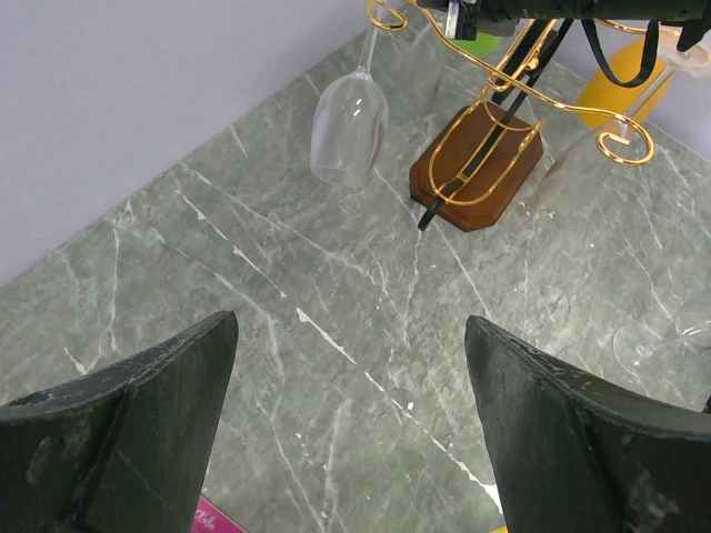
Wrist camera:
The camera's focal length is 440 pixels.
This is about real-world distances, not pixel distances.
From the spot at [174, 149] to the spot at [22, 83] it is 20.2 centimeters.
Measured from the camera, the spot at [22, 83] is 39.5 centimeters away.
The 3D distance between the spot at [662, 255] and the spot at [121, 190] comes to 73.1 centimeters.
Of the spot at [51, 406] and the spot at [662, 255], the shallower in depth is the spot at [51, 406].
The spot at [550, 182] sits 62.6 centimeters from the camera.
